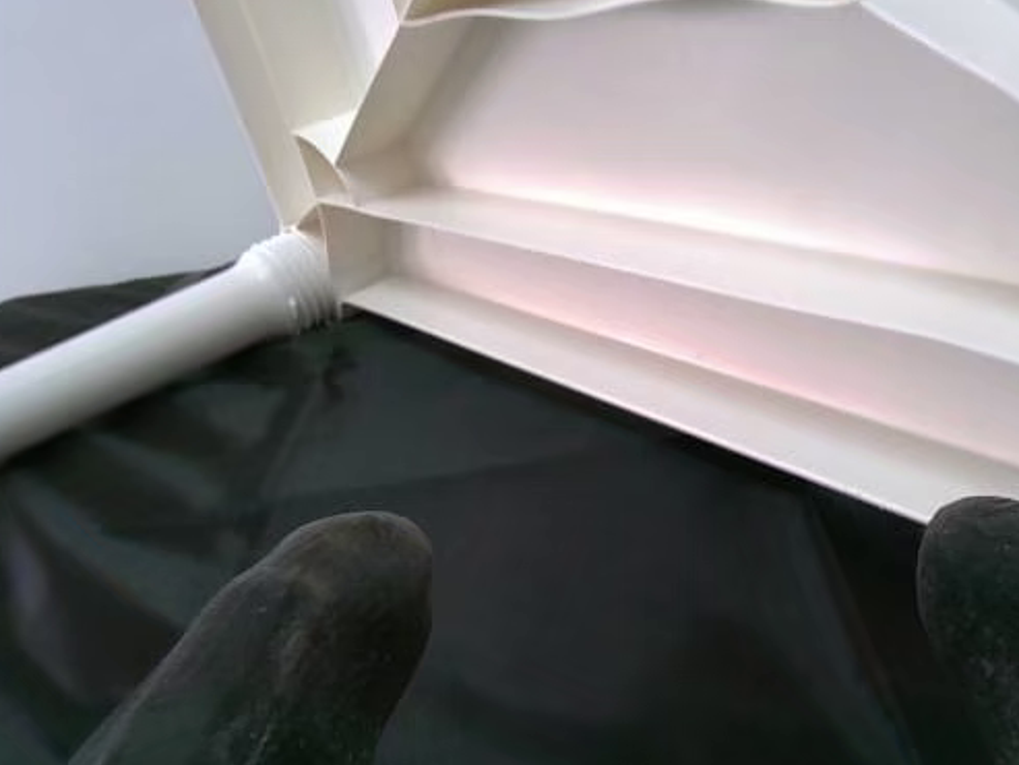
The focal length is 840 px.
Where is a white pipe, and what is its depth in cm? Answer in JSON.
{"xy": [273, 292], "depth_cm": 41.3}
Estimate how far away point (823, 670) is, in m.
0.210
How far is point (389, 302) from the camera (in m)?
0.405
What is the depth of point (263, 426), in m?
0.361
